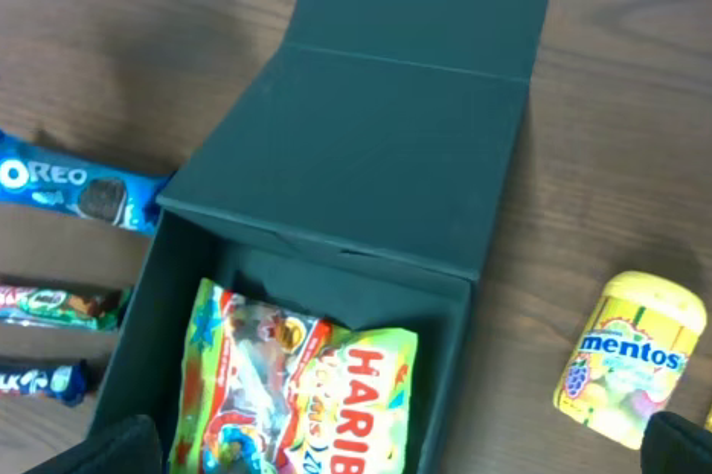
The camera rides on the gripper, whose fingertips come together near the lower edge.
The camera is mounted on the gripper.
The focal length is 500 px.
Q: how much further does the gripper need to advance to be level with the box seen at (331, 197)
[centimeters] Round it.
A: Approx. 22 cm
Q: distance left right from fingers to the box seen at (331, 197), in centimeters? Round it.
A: 4 cm to the left
